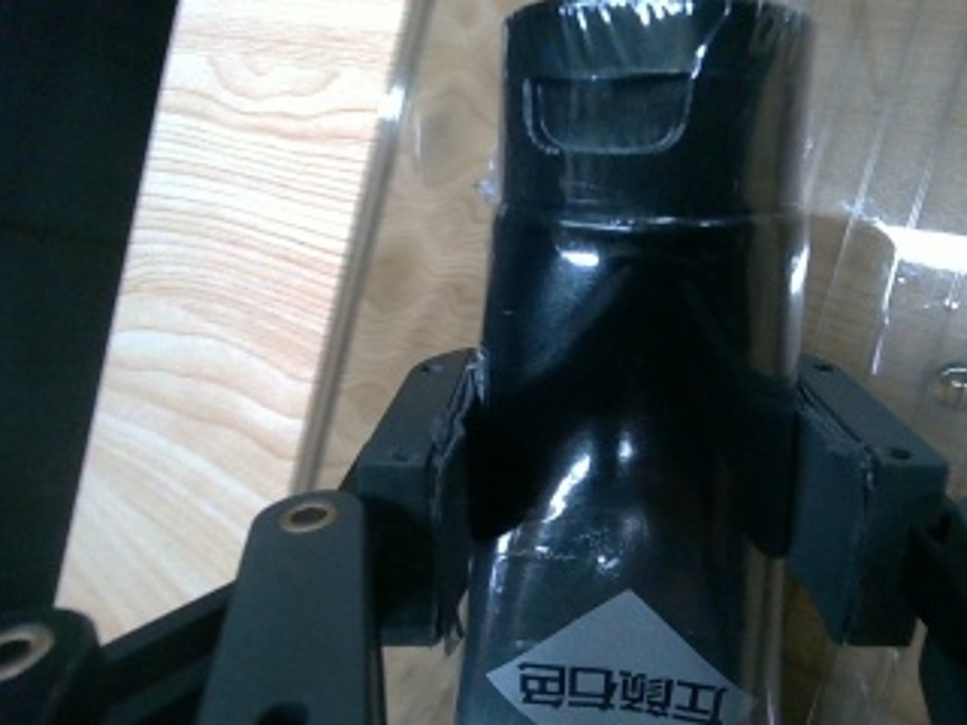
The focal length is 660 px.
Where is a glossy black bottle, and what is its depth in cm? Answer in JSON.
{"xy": [633, 418], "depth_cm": 7.6}
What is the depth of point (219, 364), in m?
0.238
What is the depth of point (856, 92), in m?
0.130
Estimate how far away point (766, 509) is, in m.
0.081
